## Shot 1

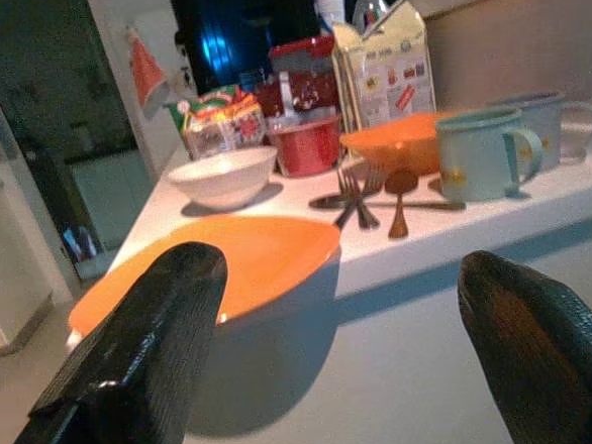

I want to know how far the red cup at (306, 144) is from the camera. 65.7 cm
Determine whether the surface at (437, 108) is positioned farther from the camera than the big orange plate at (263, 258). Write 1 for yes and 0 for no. 1
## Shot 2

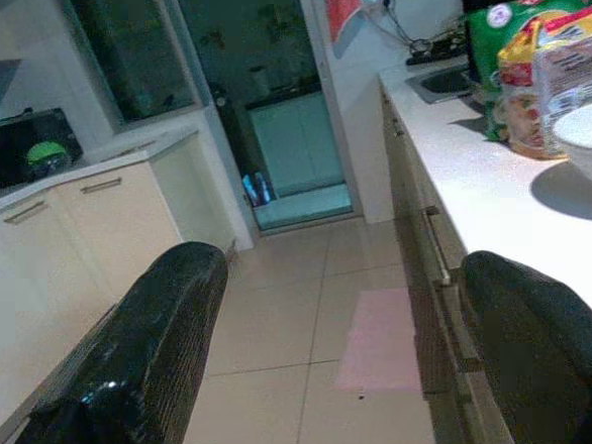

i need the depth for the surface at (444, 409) 102.0 cm
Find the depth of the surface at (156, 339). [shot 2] 6.4 cm
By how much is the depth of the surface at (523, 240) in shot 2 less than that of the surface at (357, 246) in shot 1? 8.0 cm
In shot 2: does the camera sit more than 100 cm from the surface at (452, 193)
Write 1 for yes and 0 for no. 0
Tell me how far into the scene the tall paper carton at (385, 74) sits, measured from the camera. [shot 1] 66.5 cm
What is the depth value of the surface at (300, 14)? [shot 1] 86.0 cm
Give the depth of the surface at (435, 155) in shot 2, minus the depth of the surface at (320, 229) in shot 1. 13.7 cm
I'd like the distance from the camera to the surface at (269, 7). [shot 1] 85.6 cm
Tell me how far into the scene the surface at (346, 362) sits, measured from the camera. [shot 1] 41.6 cm
